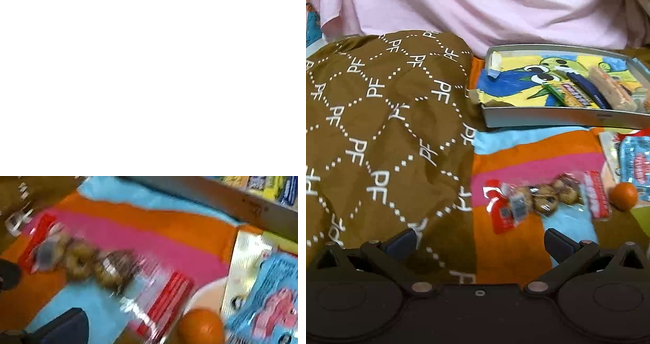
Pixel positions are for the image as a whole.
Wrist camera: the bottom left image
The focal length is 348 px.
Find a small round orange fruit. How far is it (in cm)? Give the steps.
Location: (201, 331)
Edge pixels: (183, 343), (223, 323)
Apparent span = sqrt((223 - 183)^2 + (343 - 323)^2) = 45 px
Actual span ≈ 3.1 cm
Depth = focal length * actual span / apparent span = 348 * 3.1 / 45 = 24.0 cm
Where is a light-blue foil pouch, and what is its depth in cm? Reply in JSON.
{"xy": [274, 316], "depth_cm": 23.5}
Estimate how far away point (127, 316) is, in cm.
24.5
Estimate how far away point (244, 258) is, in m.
0.28
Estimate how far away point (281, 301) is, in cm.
24.0
